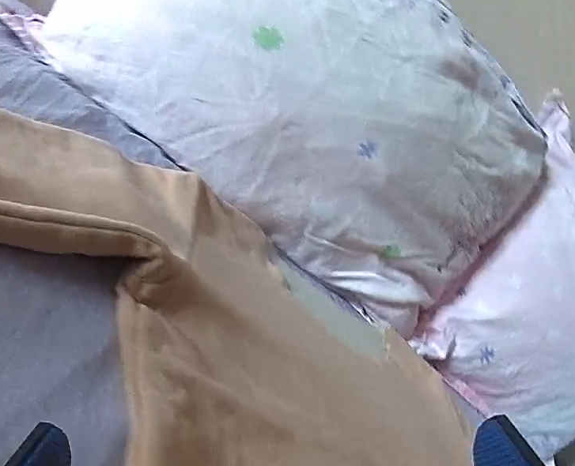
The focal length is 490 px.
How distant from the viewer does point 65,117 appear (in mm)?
345

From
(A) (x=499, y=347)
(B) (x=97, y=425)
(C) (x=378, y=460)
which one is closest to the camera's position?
(B) (x=97, y=425)

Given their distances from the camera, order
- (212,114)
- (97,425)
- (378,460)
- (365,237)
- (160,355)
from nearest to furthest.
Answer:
(97,425)
(160,355)
(378,460)
(212,114)
(365,237)

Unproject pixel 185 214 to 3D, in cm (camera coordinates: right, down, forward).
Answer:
(-7.4, -1.4, 35.1)

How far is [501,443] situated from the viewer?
0.312ft

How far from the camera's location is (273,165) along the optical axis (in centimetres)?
42.7

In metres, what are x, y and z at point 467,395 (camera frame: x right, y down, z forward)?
(0.265, 0.232, 0.654)

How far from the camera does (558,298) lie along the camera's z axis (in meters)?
0.59

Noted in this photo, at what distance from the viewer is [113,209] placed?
0.28 m

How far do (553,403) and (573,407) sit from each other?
4.8cm

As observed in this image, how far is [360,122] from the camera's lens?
1.426 feet

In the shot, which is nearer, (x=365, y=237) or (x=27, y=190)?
(x=27, y=190)

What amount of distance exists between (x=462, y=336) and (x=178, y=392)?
0.48m

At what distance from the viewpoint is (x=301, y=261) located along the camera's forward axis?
1.601 feet

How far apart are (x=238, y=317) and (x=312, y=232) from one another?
0.17 m

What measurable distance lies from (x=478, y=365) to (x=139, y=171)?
0.50 metres

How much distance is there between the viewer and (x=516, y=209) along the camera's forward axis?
1.942 feet

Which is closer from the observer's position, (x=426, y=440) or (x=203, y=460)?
(x=203, y=460)

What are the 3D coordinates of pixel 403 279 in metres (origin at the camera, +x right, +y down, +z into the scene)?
(0.128, 0.049, 0.528)

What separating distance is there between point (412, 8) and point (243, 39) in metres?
0.18

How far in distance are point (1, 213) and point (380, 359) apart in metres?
0.39

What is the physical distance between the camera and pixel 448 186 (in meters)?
0.50
